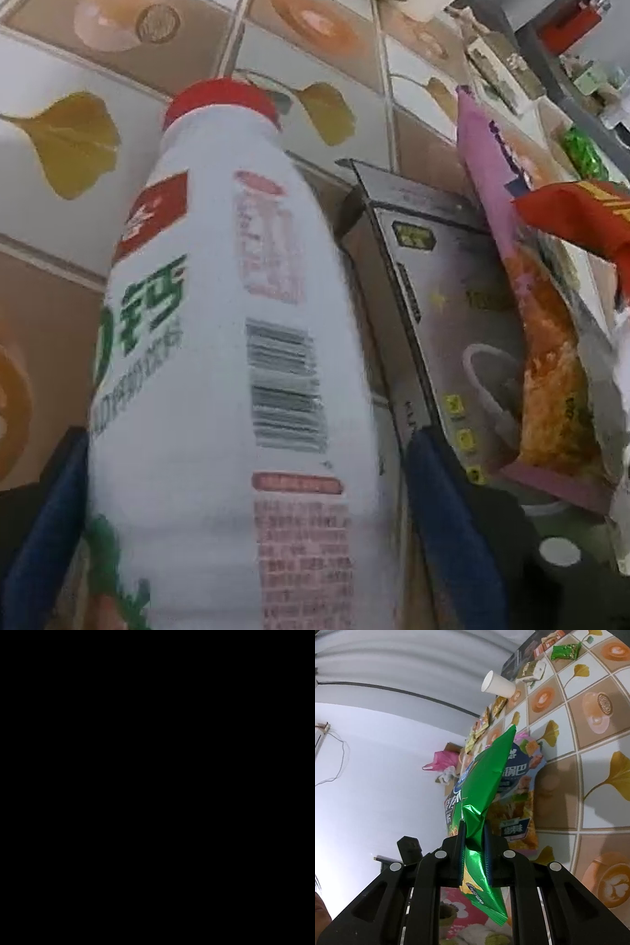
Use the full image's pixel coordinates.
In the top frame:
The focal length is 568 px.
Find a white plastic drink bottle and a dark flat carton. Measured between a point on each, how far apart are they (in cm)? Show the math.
White plastic drink bottle: at (236, 417), depth ≈ 9.2 cm
Dark flat carton: at (431, 344), depth ≈ 18.8 cm
Gap across the image ≈ 6.5 cm
Depth gap = 18.8 − 9.2 = 9.6 cm
Distance = √(gap across the image² + depth gap²) = √(6.5² + 9.6²) = 11.6 cm
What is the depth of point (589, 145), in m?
0.463
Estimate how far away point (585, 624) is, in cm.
5.5
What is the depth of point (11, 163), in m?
0.172
